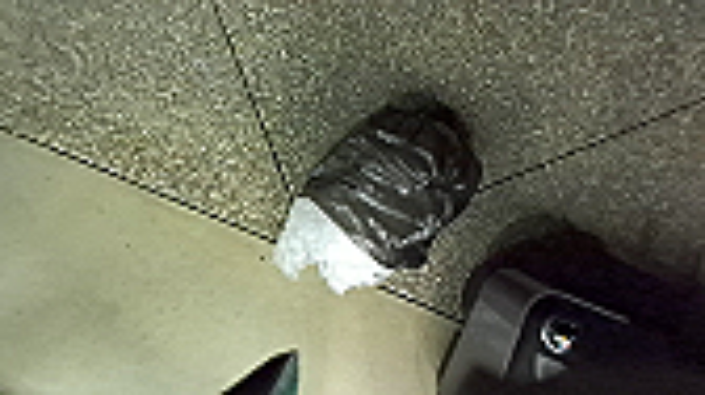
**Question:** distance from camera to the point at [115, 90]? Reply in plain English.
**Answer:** The range from the camera to the point at [115, 90] is 86.9 cm.

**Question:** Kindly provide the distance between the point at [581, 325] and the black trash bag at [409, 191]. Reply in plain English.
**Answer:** In the real scene, the point at [581, 325] and the black trash bag at [409, 191] are separated by 31.7 cm, point to point.

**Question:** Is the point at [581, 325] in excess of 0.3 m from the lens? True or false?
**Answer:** true

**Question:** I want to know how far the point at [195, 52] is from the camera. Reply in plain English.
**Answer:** The distance from the camera to the point at [195, 52] is 86.9 cm.

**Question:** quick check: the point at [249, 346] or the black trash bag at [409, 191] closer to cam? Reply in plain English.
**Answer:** Between the black trash bag at [409, 191] and the point at [249, 346], the nearer to the camera turns out to be the black trash bag at [409, 191].

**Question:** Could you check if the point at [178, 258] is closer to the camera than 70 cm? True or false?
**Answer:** false

